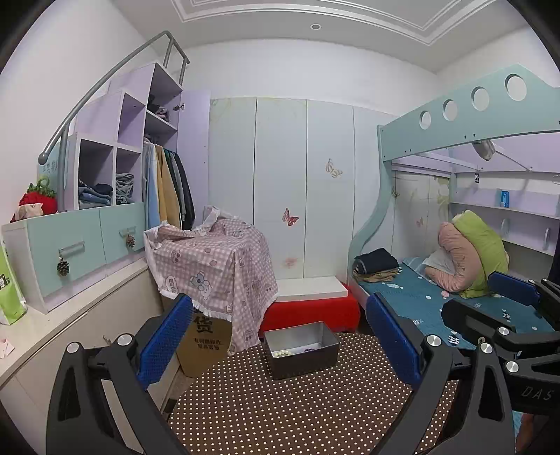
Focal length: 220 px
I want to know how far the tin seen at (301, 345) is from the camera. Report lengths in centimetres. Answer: 48
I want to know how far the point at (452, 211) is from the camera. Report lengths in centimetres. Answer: 168
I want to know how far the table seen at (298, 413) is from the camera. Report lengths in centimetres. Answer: 28
